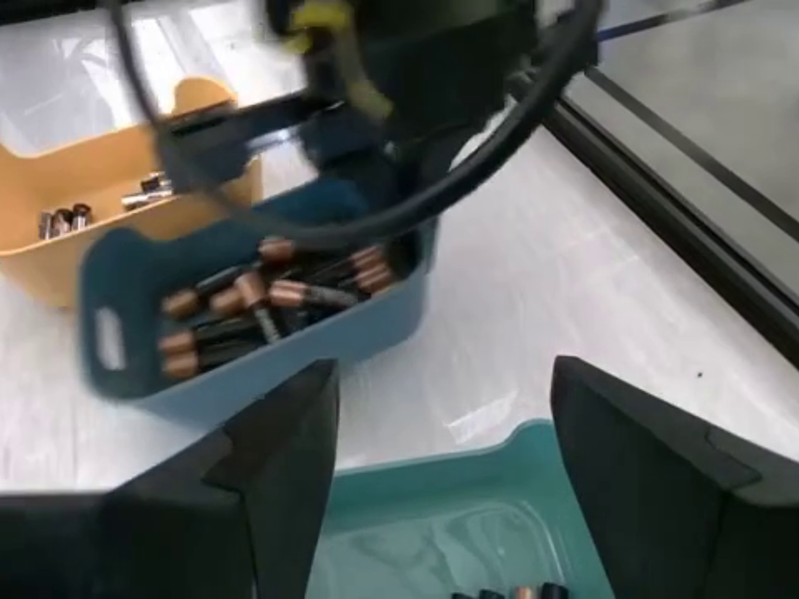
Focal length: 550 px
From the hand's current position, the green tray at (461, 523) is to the right.
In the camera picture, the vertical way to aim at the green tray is down.
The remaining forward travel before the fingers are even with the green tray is 3.7 inches.
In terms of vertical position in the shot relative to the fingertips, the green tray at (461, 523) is further down.
